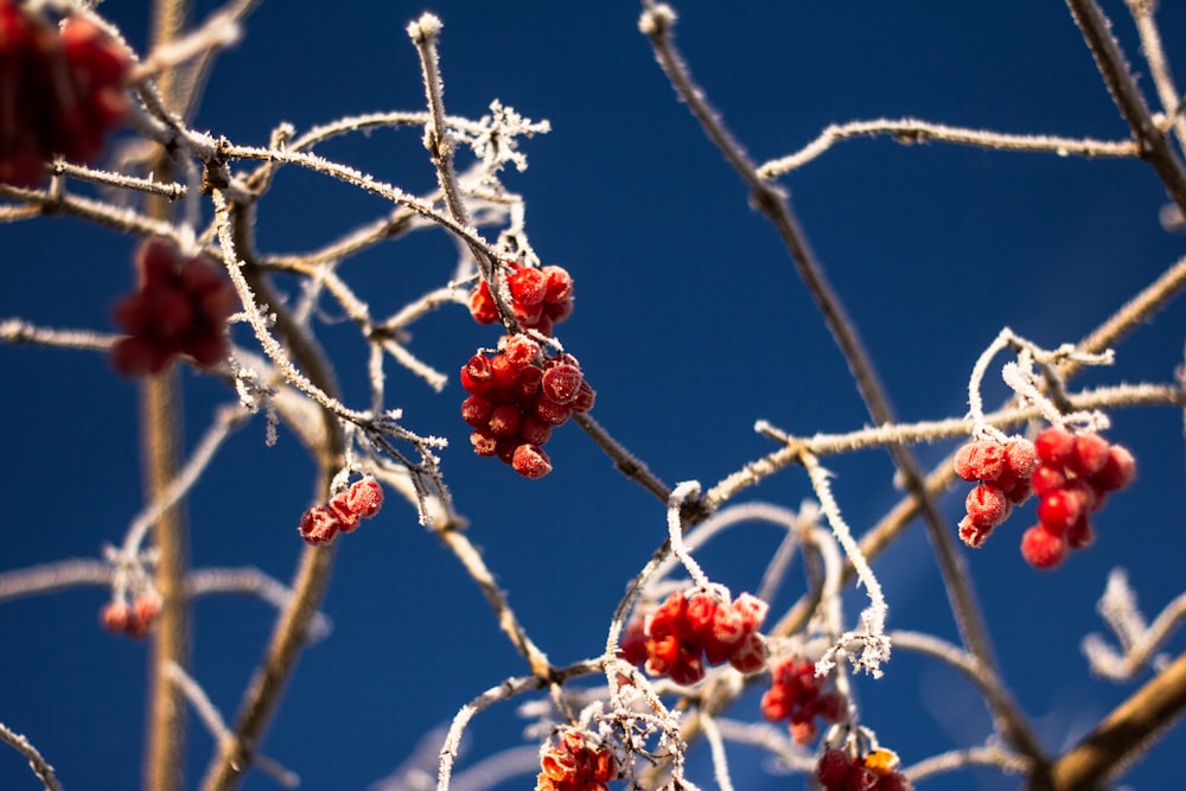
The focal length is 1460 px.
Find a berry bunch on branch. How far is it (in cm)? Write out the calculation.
Position in the image: (697, 636)
Edges: (622, 646), (760, 625)
Span in the image = √((760 - 622)² + (646 - 625)²) = 140 px
True span ≈ 3.2 cm
Distance from the camera = focal length · true span / span in the image = 1460 · 3.2 / 140 = 33.4 cm
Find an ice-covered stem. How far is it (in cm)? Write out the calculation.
Position in the image: (947, 133)
Edges: (758, 168), (1135, 144)
Span in the image = √((1135 - 758)² + (168 - 144)²) = 378 px
True span ≈ 9.5 cm
Distance from the camera = focal length · true span / span in the image = 1460 · 9.5 / 378 = 36.7 cm
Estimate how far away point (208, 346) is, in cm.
26.6
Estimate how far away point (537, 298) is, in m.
0.334
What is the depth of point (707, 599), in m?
0.334
